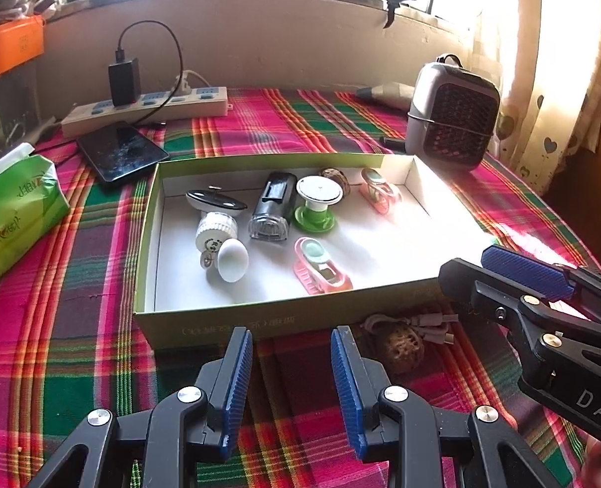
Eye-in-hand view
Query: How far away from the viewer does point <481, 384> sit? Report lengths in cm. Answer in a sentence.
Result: The z-distance from the camera to point <481, 384> is 15.5 cm.
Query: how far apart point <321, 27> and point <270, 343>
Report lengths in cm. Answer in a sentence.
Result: The segment joining point <321, 27> and point <270, 343> has a length of 57.3 cm.
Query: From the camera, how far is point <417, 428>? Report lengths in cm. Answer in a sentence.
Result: The estimated depth of point <417, 428> from the camera is 6.1 cm.
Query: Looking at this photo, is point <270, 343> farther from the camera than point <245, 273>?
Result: No.
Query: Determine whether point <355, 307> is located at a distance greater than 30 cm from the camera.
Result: No.
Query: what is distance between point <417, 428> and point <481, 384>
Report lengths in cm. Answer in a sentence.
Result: The actual distance between point <417, 428> and point <481, 384> is close to 13.6 cm.
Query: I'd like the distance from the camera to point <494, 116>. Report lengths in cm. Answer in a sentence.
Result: Measured from the camera, point <494, 116> is 30.4 cm away.
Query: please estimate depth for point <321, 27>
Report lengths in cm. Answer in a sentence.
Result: The range from the camera to point <321, 27> is 48.2 cm.
